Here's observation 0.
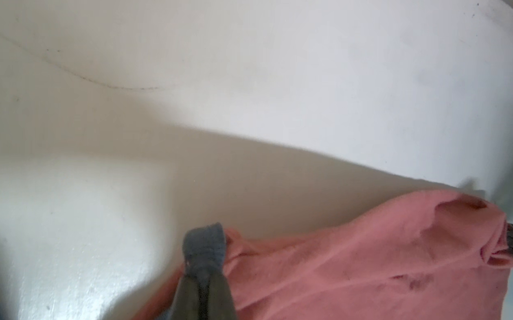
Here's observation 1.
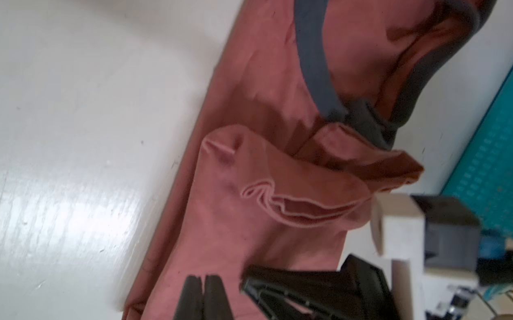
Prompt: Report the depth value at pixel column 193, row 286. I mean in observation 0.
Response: approximately 8.6 cm

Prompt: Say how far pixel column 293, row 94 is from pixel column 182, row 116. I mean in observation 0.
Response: approximately 7.3 cm

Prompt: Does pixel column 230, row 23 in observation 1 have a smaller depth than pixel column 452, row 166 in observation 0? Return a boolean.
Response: true

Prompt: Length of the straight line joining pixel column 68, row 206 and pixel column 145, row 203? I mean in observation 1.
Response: approximately 4.8 cm

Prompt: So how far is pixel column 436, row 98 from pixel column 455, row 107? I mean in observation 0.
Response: approximately 3.3 cm

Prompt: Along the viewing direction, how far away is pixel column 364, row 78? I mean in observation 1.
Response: approximately 26.5 cm

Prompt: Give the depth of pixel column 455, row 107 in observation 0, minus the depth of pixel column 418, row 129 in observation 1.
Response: -8.9 cm

